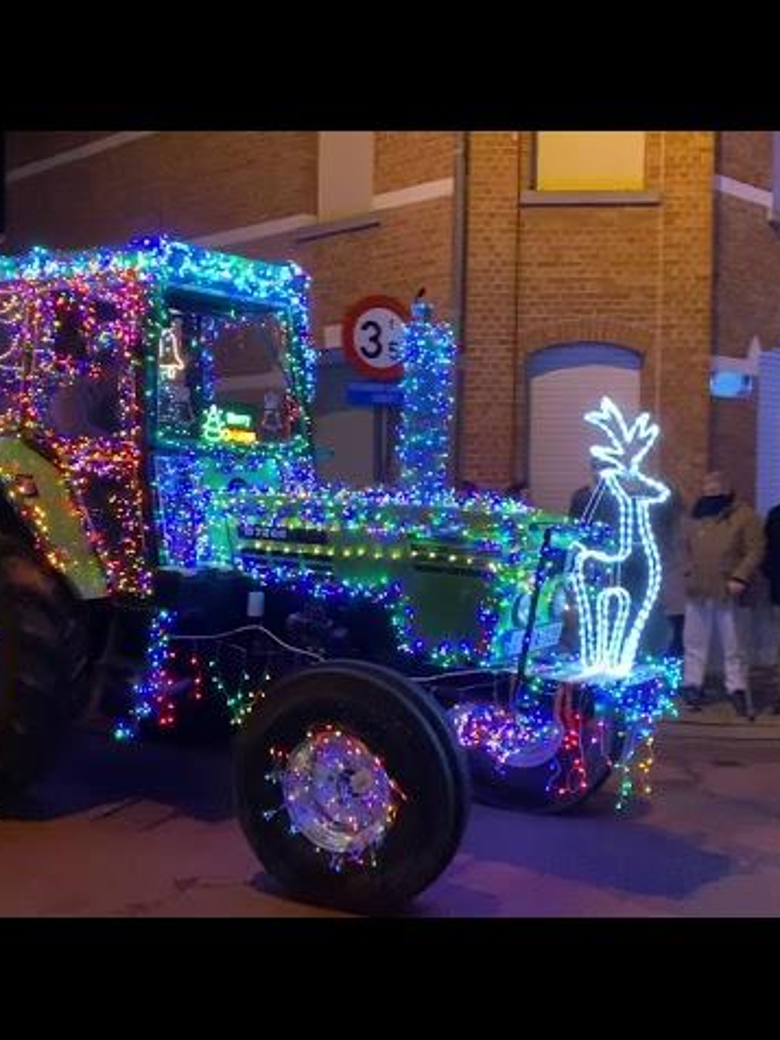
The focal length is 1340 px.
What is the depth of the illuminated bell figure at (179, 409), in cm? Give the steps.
Edge pixels: (175, 382), (183, 430)
Actual size ~ 24.6 cm
Apparent size = sqrt((183 - 175)**2 + (430 - 382)**2) = 49 px
Depth = focal length * actual size / apparent size = 1340 * 24.6 / 49 = 672.7 cm
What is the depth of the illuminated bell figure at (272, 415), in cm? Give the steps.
Edge pixels: (272, 391), (272, 438)
Actual size ~ 26.4 cm
Apparent size = 438 - 391 = 47 px
Depth = focal length * actual size / apparent size = 1340 * 26.4 / 47 = 752.7 cm
